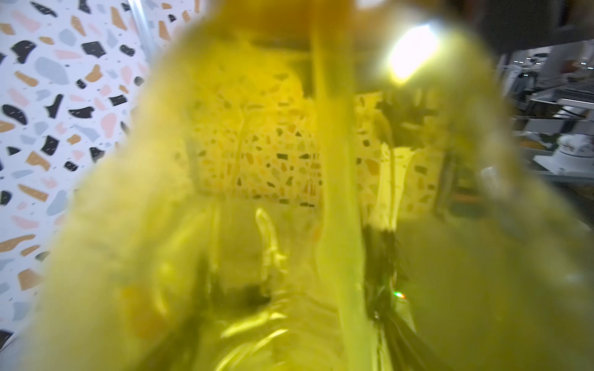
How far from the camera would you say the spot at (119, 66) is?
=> 63.6cm
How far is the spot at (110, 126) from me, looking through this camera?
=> 62.2cm
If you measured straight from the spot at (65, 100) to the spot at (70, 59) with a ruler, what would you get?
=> 10.1cm
